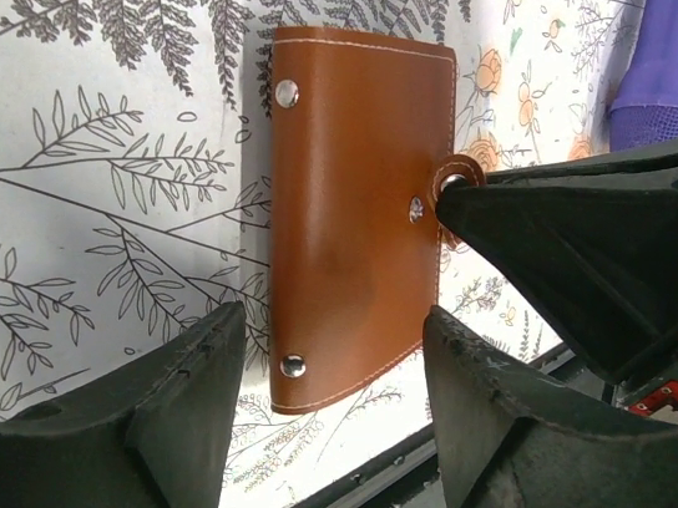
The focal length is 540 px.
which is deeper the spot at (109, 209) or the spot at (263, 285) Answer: The spot at (263, 285)
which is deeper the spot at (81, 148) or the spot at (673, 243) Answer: The spot at (673, 243)
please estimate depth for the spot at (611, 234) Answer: 150 mm
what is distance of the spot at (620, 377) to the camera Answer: 160 mm
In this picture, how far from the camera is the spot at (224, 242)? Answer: 145 mm
